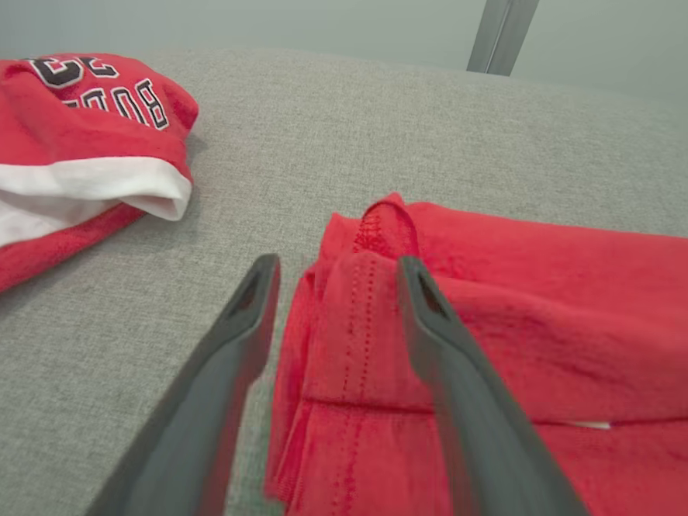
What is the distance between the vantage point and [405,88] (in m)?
0.290

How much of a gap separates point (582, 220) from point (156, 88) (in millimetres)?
223

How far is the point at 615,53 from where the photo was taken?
0.579 meters

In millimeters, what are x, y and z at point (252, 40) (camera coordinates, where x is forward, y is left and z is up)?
(633, 158, 379)

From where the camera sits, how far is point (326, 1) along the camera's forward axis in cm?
57.6

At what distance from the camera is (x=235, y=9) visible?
60.0cm

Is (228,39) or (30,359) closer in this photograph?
(30,359)

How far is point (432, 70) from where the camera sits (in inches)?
13.10

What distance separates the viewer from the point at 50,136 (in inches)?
5.39

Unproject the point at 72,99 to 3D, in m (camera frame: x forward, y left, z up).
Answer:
(0.152, 0.117, 0.068)

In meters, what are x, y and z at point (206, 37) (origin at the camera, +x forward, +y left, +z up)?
(0.639, 0.242, 0.392)

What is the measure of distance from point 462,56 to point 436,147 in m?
0.488

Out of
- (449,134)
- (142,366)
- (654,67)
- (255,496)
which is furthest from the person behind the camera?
(654,67)

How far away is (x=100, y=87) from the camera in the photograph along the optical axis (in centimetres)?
15.5

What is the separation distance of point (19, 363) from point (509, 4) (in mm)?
699

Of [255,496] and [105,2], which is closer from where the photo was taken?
[255,496]

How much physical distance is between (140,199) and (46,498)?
0.108 meters

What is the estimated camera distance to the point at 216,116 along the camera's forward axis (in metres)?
0.243

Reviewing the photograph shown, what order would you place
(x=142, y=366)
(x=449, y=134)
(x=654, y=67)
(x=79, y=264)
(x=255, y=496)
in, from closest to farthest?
(x=255, y=496), (x=142, y=366), (x=79, y=264), (x=449, y=134), (x=654, y=67)

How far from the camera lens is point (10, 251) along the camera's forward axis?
0.448 feet

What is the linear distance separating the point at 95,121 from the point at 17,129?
37 millimetres

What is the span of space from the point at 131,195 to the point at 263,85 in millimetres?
172

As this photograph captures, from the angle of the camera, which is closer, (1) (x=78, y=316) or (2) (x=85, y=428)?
(2) (x=85, y=428)
